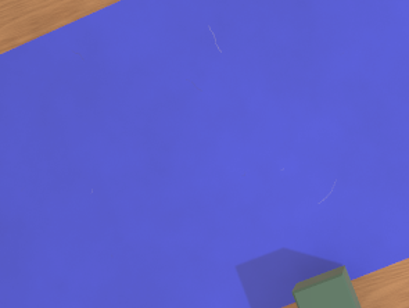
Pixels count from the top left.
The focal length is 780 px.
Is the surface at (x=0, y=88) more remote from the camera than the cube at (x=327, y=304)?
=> Yes
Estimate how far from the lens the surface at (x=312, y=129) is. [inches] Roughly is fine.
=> The surface at (x=312, y=129) has a depth from the camera of 19 inches.
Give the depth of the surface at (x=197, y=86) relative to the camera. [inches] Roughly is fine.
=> The distance from the camera to the surface at (x=197, y=86) is 19 inches.
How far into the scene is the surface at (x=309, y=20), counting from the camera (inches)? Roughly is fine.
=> The picture puts the surface at (x=309, y=20) at a depth of 19 inches.
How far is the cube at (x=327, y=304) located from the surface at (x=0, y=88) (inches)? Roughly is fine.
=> The direct distance between the cube at (x=327, y=304) and the surface at (x=0, y=88) works out to 10 inches.
